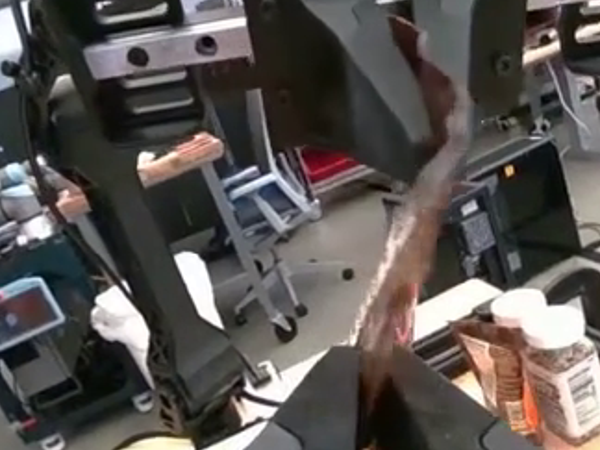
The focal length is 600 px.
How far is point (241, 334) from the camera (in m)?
2.84
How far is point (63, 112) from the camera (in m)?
0.45
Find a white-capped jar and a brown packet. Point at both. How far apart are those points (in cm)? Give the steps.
White-capped jar: pixel (560, 362), depth ≈ 46.3 cm
Brown packet: pixel (491, 352), depth ≈ 48.5 cm
Gap in the image plane ≈ 4.7 cm
Depth gap = 48.5 − 46.3 = 2.2 cm
Straight-line distance = √(gap in the image plane² + depth gap²) = √(4.7² + 2.2²) = 5.2 cm
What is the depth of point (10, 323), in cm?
236.1
